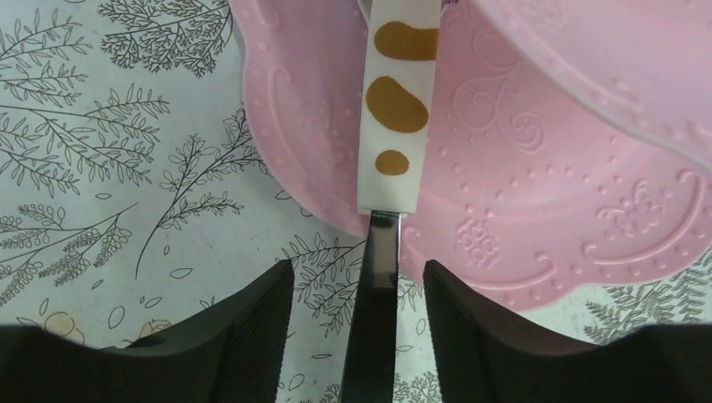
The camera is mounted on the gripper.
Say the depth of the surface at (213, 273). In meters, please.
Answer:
Approx. 0.171 m.
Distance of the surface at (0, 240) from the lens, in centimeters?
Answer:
Approx. 16.2 cm.
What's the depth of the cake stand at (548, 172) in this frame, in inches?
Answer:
Approx. 7.4 in.
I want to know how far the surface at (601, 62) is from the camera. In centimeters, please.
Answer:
Approx. 6.7 cm.
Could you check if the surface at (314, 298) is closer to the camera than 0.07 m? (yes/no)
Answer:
No.
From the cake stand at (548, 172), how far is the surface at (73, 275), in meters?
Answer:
Approx. 0.211 m.
